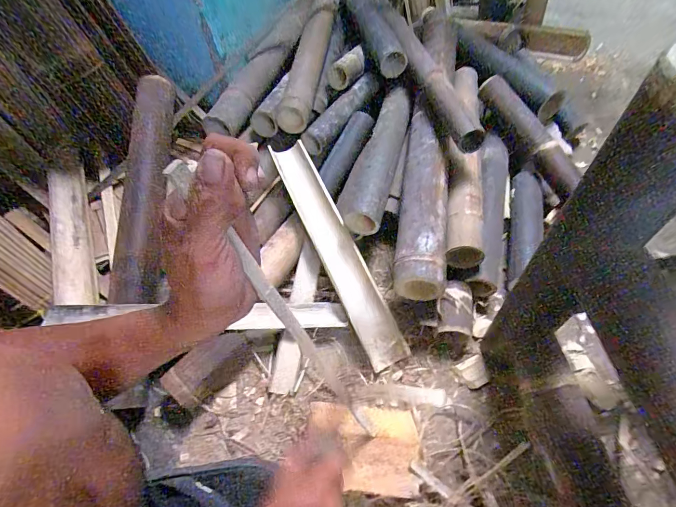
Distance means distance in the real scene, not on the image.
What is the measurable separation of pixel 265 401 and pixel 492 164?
641 millimetres

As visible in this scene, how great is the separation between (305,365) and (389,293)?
20.5 centimetres

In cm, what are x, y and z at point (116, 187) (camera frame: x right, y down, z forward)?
(-46.4, -13.9, 77.7)

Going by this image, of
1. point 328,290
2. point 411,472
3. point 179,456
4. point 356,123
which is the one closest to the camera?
point 411,472

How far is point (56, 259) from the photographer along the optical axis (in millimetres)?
681

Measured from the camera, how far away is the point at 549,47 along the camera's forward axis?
945mm

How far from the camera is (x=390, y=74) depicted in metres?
0.842

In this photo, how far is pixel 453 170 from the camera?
70.6 centimetres

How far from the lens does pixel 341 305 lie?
0.683 meters

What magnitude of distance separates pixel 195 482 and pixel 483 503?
1.301ft

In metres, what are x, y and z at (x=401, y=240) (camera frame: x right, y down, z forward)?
(0.108, -0.023, 0.630)

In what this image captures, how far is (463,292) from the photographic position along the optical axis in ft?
2.099

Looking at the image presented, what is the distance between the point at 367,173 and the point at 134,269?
1.649ft

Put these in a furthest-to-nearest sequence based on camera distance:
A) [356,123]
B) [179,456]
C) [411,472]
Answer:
[356,123] → [179,456] → [411,472]

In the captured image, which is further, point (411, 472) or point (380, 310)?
point (380, 310)

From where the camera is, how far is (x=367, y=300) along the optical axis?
0.680 meters

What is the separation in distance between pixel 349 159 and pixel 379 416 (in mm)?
521

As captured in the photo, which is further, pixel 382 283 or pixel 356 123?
pixel 356 123

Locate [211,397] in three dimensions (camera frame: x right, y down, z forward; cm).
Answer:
(-20.9, 23.8, 61.3)

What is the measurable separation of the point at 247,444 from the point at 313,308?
9.49 inches

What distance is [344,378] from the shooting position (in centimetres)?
62.9

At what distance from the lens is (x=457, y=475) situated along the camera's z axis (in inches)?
21.23

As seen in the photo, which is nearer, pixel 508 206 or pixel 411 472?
pixel 411 472
